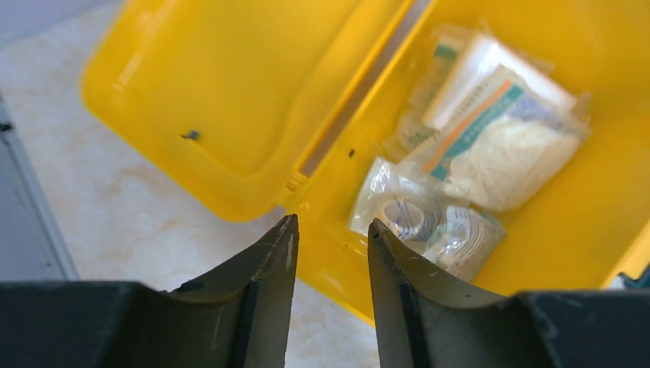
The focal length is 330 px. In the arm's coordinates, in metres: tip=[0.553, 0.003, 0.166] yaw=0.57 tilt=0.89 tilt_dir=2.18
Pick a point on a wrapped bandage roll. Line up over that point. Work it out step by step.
Wrapped bandage roll: at (425, 218)
Spot straight below the gripper: (338, 209)
Offset right in the picture ~ 0.066 m
Offset up in the picture ~ -0.004 m
Picture right, in the arm's axes = (cos(yaw), sin(yaw)) = (cos(0.57), sin(0.57)) = (0.842, 0.540)
Picture up, in the arm's axes = (-sin(yaw), cos(yaw)) = (-0.540, 0.842)
Move = offset right * picture right + offset up * picture up = 0.066 * (0.842, 0.540) + (-0.004) * (-0.540, 0.842) = (0.058, 0.032) m
New position = tip + move = (0.553, 0.003) + (0.058, 0.032) = (0.611, 0.035) m
Distance to move = sqrt(0.058**2 + 0.032**2) = 0.066 m
Lined up already (within 0.02 m)? 0.066 >= 0.02, so no
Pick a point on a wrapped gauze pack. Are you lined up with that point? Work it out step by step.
Wrapped gauze pack: at (490, 130)
Spot straight below the gripper: (338, 209)
Offset right in the picture ~ 0.106 m
Offset up in the picture ~ 0.058 m
Picture right, in the arm's axes = (cos(yaw), sin(yaw)) = (cos(0.57), sin(0.57)) = (0.842, 0.540)
Picture up, in the arm's axes = (-sin(yaw), cos(yaw)) = (-0.540, 0.842)
Move = offset right * picture right + offset up * picture up = 0.106 * (0.842, 0.540) + 0.058 * (-0.540, 0.842) = (0.058, 0.106) m
New position = tip + move = (0.553, 0.003) + (0.058, 0.106) = (0.611, 0.109) m
Distance to move = sqrt(0.058**2 + 0.106**2) = 0.121 m
Lined up (within 0.02 m)? 0.121 >= 0.02, so no
